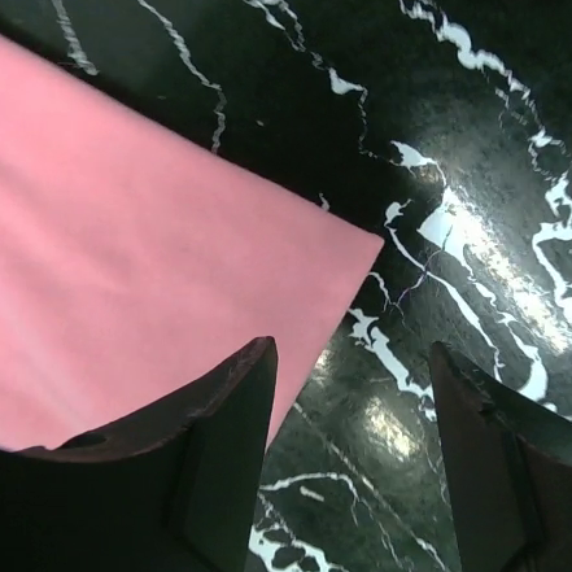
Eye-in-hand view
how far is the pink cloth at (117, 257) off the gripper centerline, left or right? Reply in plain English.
Best guess: 8 cm to the left.

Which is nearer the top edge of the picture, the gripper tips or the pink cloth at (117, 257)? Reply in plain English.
The pink cloth at (117, 257) is closer to the top edge than the gripper tips.

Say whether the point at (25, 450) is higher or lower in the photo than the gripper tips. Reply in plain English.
The point at (25, 450) is lower in the photo.

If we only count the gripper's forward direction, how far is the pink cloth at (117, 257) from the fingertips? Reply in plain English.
It's 4 cm.

